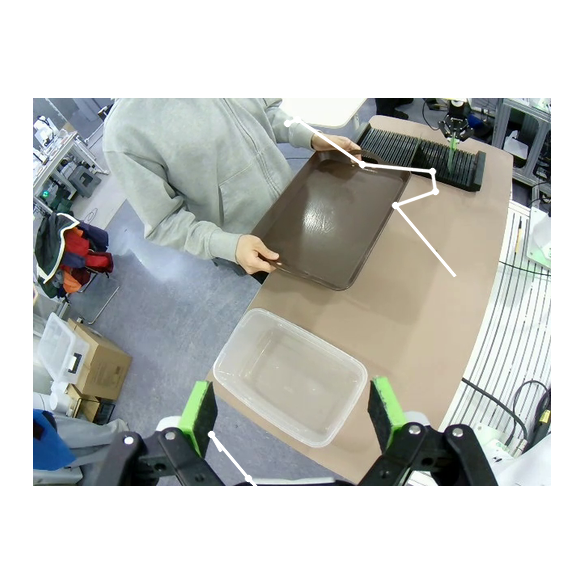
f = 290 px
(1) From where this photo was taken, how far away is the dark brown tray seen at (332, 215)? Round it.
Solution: 0.70 meters.
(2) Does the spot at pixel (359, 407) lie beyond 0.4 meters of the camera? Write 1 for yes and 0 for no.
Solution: 1
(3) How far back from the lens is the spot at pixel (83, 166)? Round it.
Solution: 3.06 meters.
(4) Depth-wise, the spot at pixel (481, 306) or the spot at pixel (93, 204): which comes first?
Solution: The spot at pixel (481, 306).
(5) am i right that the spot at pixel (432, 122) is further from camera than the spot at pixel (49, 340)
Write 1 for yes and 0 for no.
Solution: 1
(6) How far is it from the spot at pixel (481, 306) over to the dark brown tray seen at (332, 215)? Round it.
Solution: 0.46 meters.
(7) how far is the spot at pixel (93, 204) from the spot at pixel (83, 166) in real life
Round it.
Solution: 0.73 meters.
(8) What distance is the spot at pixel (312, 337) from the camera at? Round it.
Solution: 0.64 meters.
